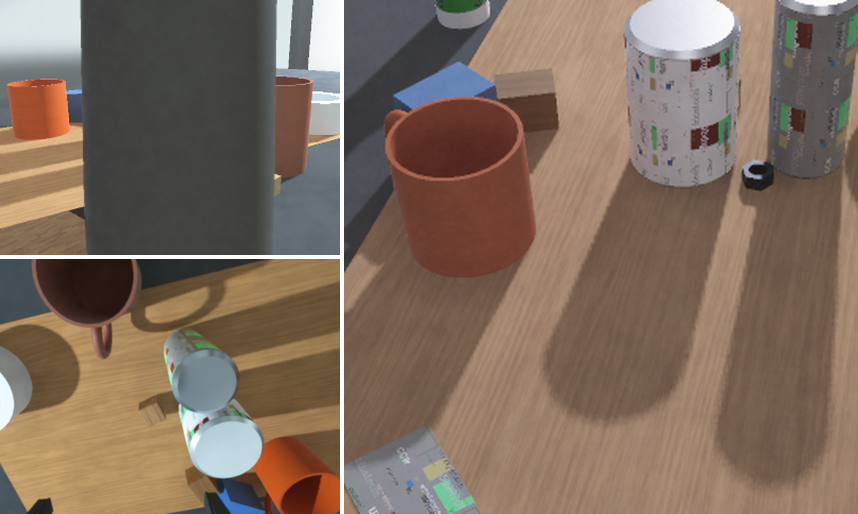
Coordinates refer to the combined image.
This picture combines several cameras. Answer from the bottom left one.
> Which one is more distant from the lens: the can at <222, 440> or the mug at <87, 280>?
the mug
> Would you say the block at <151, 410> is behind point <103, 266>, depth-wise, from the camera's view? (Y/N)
Y
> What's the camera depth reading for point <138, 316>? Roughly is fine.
about 293 mm
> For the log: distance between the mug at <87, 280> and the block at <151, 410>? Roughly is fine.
about 173 mm
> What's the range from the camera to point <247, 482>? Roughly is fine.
about 397 mm
